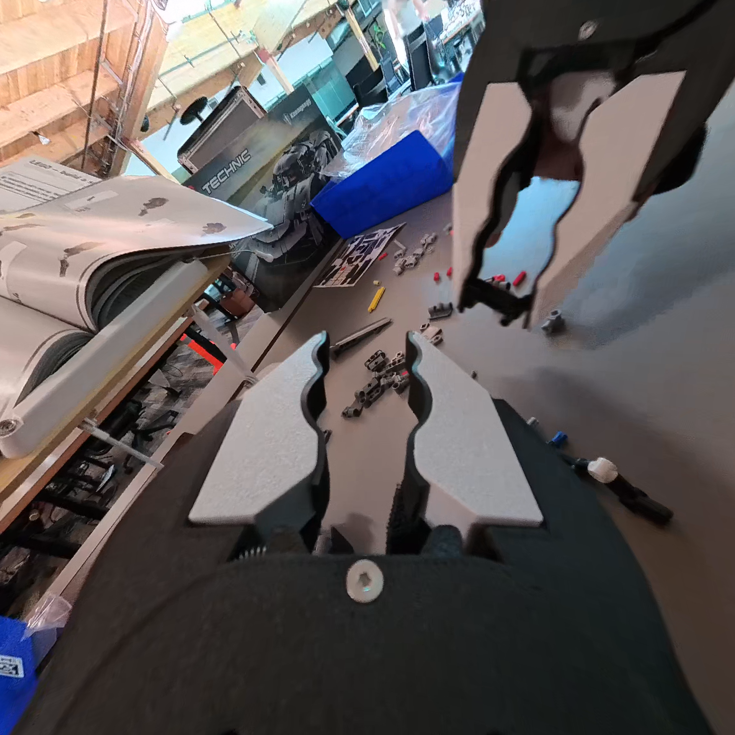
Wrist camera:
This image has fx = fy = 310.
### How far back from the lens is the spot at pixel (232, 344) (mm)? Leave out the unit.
3488

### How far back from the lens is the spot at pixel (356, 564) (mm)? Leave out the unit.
51

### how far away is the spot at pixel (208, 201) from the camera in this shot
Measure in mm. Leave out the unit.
396

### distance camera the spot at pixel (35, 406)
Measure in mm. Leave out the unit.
213

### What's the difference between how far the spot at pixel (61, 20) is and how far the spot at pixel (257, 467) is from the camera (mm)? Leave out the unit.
3383

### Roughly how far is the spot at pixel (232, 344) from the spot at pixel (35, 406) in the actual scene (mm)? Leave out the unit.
3535

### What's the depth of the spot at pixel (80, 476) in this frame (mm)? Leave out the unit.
3212

